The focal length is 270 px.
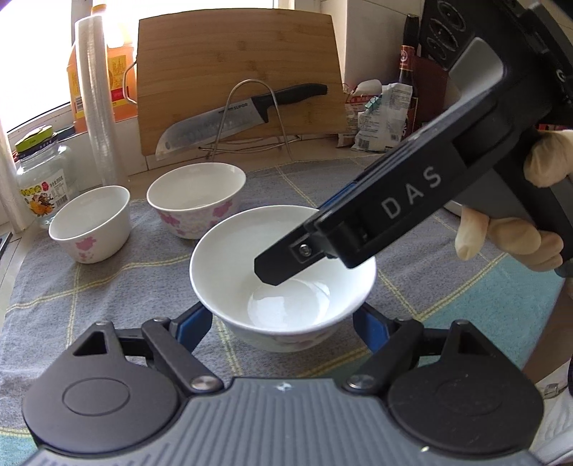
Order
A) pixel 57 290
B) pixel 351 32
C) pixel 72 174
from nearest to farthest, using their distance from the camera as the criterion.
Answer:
pixel 57 290 → pixel 72 174 → pixel 351 32

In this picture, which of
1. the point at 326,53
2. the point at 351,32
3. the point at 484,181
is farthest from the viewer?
the point at 351,32

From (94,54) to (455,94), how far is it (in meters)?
0.730

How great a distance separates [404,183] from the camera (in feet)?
0.220

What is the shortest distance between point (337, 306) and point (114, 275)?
0.707 feet

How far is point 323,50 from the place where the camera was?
0.384m

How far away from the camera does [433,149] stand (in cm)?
6.3

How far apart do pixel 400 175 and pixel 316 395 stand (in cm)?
6.1

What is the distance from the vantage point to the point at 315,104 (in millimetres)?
409

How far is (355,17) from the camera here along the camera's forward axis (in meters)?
0.412

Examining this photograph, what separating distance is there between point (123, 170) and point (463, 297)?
48.1cm

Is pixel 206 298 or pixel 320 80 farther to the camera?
pixel 320 80

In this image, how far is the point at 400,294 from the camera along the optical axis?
22.1cm

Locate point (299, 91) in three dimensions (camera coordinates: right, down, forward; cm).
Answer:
(2.5, -23.5, 37.5)

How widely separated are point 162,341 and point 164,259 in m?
0.189

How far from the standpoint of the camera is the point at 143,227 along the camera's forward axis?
287 millimetres

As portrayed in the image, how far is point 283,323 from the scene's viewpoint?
0.157 m

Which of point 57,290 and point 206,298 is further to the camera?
point 57,290

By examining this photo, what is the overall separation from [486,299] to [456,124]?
9.18 inches

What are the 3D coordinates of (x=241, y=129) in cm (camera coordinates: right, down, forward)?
(-6.5, -17.0, 38.2)

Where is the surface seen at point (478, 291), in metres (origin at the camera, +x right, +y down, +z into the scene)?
(0.200, 0.052, 0.217)

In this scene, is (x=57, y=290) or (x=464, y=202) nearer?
(x=464, y=202)

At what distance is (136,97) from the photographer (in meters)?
0.352
